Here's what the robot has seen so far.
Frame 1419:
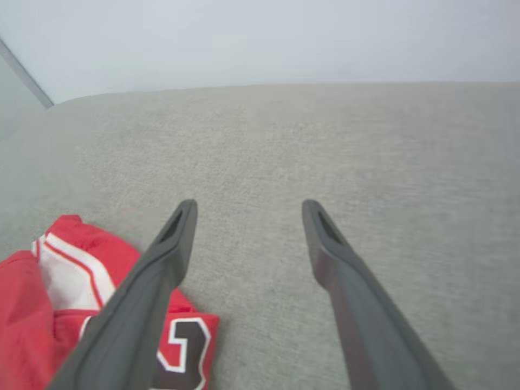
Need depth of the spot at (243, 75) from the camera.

Approx. 56.8 centimetres.

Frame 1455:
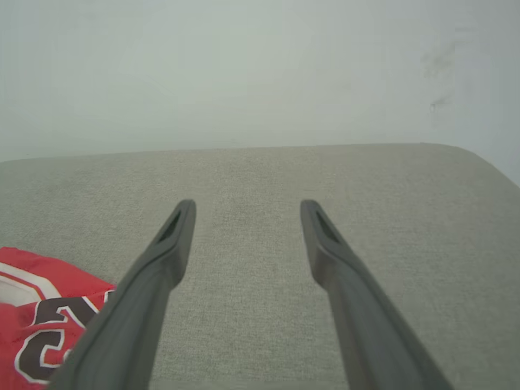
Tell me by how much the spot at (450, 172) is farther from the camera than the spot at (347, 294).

Approx. 32.8 centimetres.

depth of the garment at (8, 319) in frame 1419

Approx. 15.2 centimetres.

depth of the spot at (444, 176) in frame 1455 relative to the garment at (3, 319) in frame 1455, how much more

Approx. 20.1 centimetres.

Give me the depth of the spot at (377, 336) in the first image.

Approx. 6.0 centimetres.

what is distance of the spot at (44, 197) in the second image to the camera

Approx. 39.5 centimetres.

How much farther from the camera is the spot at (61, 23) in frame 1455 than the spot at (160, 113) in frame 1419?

14.5 centimetres.

